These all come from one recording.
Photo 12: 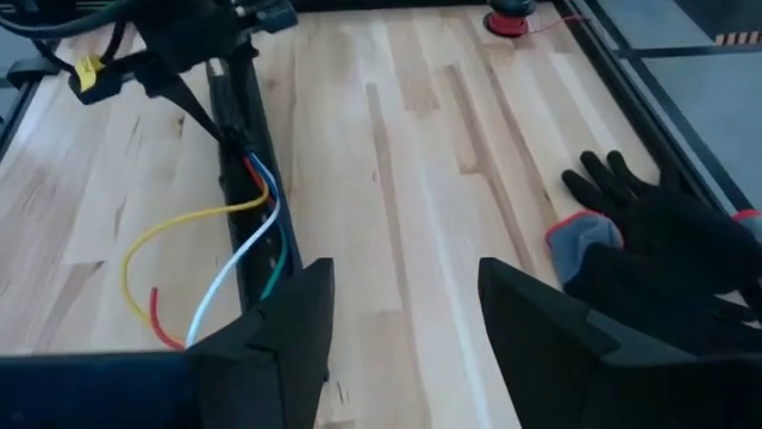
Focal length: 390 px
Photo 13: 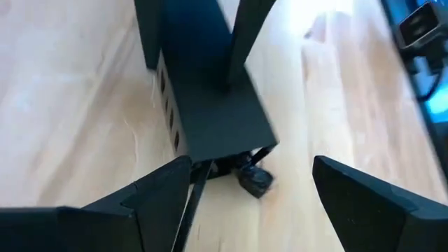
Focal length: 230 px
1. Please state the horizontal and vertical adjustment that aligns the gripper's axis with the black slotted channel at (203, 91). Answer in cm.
left 2.4 and up 2.9
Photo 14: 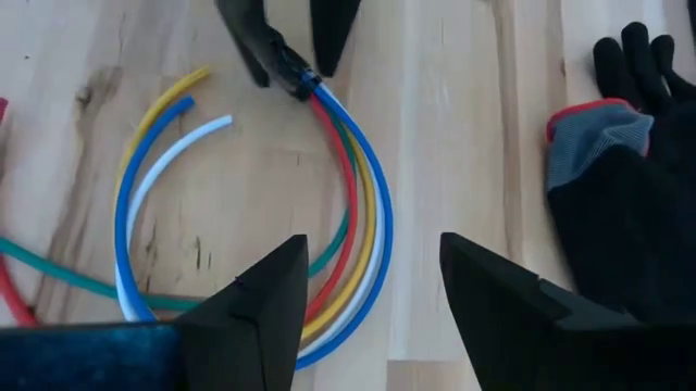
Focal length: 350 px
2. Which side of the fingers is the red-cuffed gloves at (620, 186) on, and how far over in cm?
right 15.4
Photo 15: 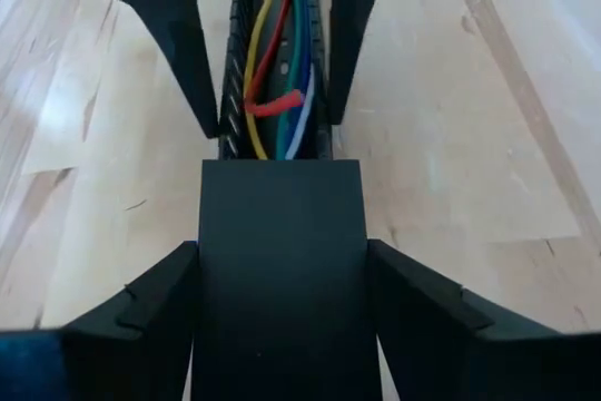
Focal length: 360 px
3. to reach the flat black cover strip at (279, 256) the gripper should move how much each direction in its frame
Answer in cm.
left 0.3, up 0.7 and back 1.0
